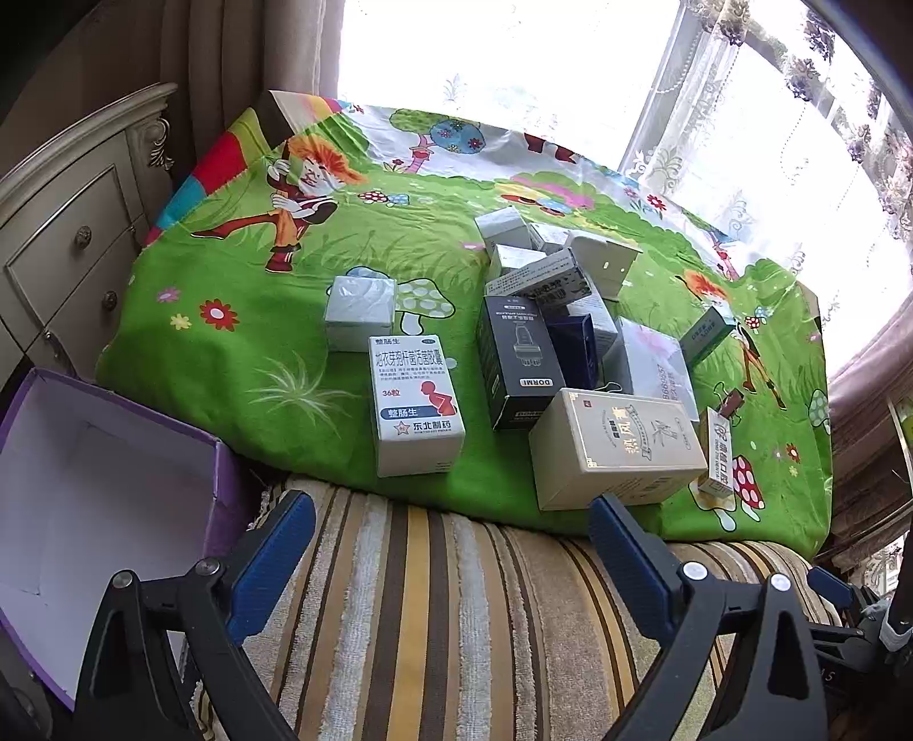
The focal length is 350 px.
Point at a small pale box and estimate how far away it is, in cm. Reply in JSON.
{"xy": [360, 311], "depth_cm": 20.8}
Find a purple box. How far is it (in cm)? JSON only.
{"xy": [223, 485], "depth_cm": 16.2}
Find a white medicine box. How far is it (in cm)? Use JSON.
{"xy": [414, 399], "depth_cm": 16.6}
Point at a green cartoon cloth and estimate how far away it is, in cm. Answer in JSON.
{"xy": [240, 320], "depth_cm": 22.6}
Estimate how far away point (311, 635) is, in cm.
10.1
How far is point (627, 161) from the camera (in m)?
0.561
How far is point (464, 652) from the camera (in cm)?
10.2
